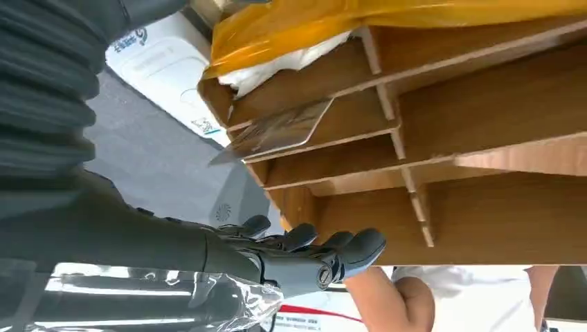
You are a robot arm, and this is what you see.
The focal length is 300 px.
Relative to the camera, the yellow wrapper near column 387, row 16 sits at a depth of 12.6 cm.
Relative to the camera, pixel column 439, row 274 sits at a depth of 72.1 cm.
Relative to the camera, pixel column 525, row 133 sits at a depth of 13.8 cm.
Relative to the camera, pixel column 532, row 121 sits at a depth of 13.9 cm.
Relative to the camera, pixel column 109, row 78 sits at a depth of 143.8 cm.
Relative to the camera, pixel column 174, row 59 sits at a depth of 21.0 cm.
